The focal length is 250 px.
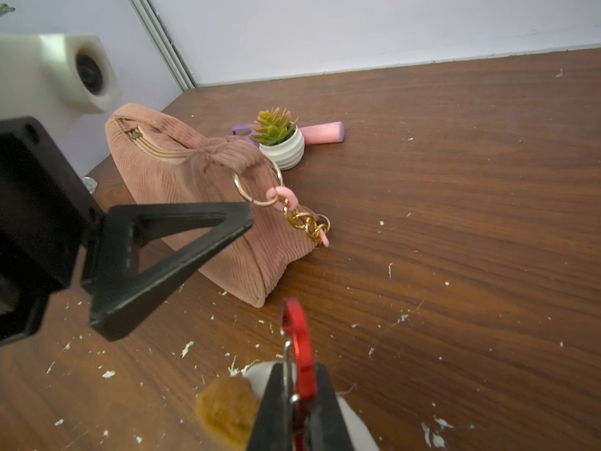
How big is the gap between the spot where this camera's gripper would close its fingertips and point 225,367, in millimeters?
167

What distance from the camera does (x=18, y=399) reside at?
0.271 m

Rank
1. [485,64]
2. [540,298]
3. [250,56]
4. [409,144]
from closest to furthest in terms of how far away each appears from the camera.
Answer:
1. [540,298]
2. [409,144]
3. [485,64]
4. [250,56]

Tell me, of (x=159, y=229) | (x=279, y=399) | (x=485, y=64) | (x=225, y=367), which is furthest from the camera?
(x=485, y=64)

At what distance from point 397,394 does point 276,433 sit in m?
0.151

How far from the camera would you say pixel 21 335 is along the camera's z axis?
0.294ft

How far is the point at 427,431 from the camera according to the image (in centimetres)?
16.2

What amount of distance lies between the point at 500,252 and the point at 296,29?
532 mm

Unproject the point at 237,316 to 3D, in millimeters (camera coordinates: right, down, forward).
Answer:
(-65, 88, 259)

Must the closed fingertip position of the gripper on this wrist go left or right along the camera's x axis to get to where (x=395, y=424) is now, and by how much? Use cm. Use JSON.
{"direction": "right", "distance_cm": 6.5}

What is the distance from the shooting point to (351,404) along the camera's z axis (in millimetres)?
184

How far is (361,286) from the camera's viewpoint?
240 millimetres

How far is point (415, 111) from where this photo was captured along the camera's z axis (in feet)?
1.269

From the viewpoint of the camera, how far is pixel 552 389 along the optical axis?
153 mm

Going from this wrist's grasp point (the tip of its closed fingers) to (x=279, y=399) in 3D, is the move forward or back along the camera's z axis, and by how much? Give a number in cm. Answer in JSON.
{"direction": "back", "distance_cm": 2.3}

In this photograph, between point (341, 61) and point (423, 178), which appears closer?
point (423, 178)

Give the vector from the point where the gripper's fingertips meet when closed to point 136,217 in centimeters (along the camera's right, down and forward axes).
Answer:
(-9.4, -5.5, 5.0)

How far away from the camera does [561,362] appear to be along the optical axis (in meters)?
0.158

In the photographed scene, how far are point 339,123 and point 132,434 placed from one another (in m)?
0.407

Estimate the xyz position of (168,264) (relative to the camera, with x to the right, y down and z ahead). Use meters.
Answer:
(-0.068, 0.018, 0.127)

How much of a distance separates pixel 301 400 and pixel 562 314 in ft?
0.656

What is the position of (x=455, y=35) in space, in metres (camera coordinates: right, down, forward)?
(0.238, -0.274, 0.400)

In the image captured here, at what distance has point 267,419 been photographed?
0.064m

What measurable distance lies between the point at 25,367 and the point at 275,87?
61.8 cm

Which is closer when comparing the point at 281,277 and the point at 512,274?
the point at 512,274

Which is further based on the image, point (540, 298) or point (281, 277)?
point (281, 277)

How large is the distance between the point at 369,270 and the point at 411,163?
0.505 feet
